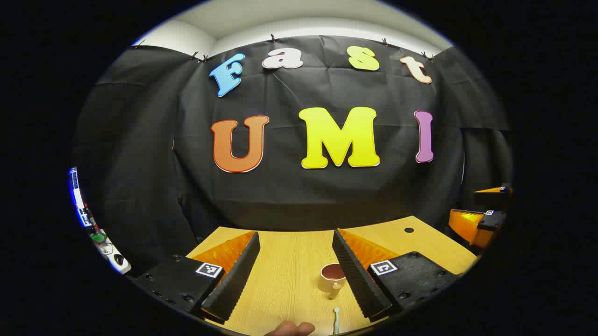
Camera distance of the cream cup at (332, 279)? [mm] 252
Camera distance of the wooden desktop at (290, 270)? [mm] 365
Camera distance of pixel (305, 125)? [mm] 544
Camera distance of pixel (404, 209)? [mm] 594
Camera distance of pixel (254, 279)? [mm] 315
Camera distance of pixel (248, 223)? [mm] 617
